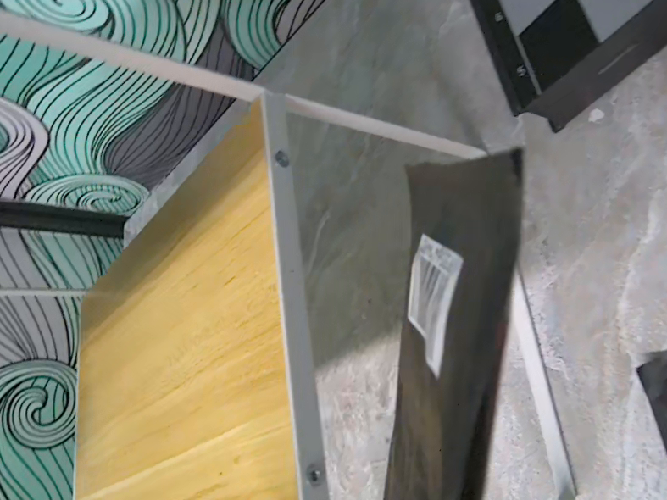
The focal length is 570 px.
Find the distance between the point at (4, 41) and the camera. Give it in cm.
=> Approx. 62.8 centimetres
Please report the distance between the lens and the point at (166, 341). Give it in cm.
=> Approx. 33.4 centimetres
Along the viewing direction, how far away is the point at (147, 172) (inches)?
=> Approx. 34.3 inches
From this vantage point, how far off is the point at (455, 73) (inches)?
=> Approx. 15.5 inches
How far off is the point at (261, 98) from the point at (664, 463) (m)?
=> Approx. 0.252 metres
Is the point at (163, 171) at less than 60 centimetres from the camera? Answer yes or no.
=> No
